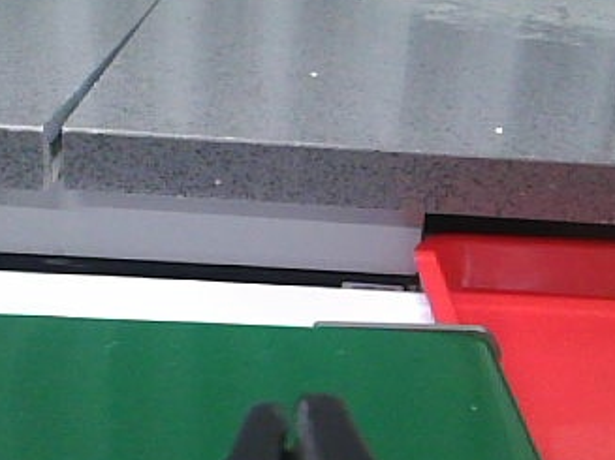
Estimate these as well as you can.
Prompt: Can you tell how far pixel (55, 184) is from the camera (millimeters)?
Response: Roughly 537 mm

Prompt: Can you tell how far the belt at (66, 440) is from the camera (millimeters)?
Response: Roughly 312 mm

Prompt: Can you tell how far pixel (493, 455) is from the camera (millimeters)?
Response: Roughly 321 mm

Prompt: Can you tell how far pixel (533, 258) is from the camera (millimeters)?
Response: Roughly 565 mm

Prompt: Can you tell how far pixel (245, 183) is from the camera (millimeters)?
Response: Roughly 536 mm

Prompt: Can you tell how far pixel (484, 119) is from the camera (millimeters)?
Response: Roughly 601 mm

